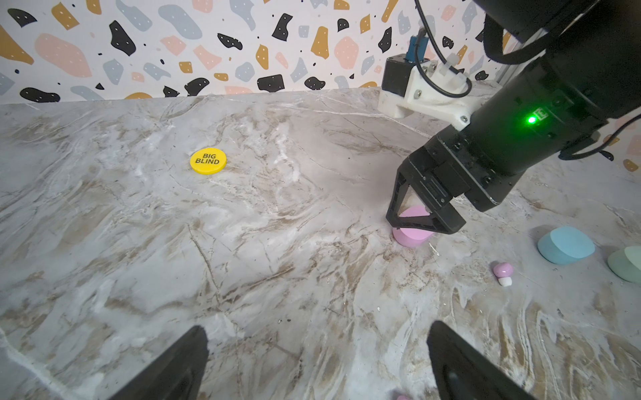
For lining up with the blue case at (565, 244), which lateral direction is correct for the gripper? Right.
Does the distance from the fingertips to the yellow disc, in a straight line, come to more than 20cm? Yes.
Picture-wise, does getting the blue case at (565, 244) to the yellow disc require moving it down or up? Up.
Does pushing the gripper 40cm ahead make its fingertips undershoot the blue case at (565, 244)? No.
